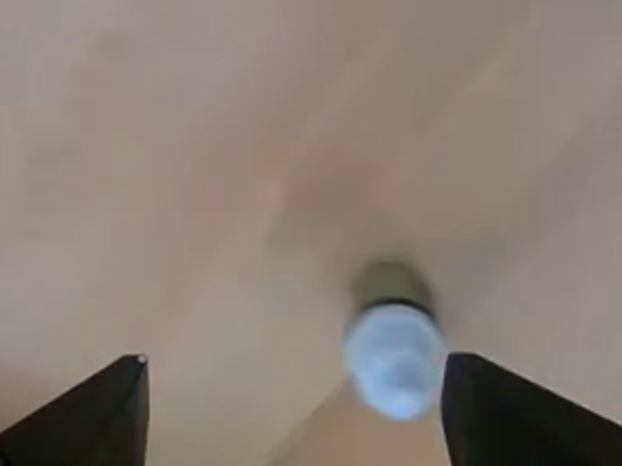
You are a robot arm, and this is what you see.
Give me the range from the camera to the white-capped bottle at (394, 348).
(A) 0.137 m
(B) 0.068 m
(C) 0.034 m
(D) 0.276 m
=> (A) 0.137 m
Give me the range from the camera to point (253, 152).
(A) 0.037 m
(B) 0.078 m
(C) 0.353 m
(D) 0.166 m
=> (D) 0.166 m
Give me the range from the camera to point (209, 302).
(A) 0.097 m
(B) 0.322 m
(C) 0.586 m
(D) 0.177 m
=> (D) 0.177 m
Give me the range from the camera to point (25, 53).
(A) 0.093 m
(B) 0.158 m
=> (B) 0.158 m
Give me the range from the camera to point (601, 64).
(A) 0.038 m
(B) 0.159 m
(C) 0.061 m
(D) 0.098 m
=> (B) 0.159 m
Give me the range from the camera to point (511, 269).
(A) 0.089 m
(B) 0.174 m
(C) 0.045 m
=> (B) 0.174 m
